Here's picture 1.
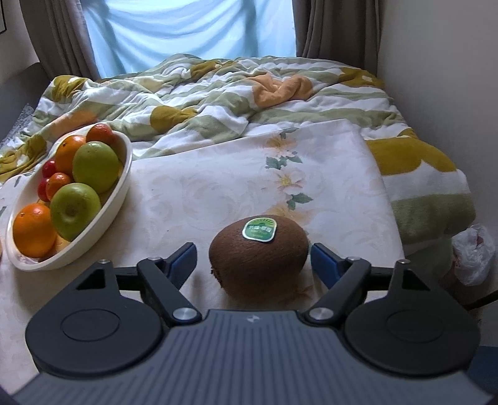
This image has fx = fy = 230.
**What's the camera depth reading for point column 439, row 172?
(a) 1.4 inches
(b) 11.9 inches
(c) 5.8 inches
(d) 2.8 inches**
b

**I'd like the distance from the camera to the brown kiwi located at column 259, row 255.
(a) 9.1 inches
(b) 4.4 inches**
b

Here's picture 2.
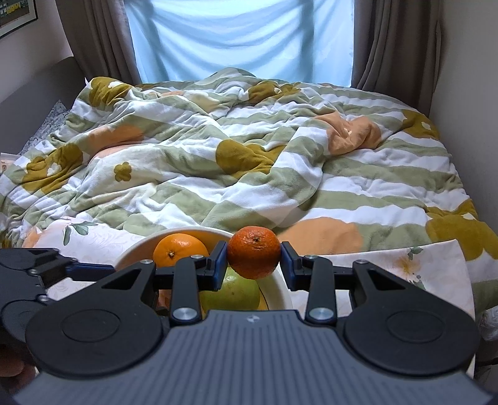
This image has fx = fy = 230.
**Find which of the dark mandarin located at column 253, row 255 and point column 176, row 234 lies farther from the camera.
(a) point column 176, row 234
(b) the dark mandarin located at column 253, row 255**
a

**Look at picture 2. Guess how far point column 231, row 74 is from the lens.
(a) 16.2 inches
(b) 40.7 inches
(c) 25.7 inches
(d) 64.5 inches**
b

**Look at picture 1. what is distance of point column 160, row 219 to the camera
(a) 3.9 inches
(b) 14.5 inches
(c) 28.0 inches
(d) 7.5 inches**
d

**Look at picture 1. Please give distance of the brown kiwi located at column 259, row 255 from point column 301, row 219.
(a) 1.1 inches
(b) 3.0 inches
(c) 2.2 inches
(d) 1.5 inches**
b

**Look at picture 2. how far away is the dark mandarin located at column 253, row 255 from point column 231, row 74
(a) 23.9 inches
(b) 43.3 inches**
b

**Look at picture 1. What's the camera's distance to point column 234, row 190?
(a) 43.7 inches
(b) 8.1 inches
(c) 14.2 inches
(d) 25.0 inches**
b

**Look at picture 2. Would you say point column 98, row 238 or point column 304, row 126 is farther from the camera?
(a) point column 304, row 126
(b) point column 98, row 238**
a

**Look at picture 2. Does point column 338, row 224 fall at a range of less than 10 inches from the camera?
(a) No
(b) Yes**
a

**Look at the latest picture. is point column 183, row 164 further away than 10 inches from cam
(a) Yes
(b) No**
a

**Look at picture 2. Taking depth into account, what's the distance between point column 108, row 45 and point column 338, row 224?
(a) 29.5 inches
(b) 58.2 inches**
b

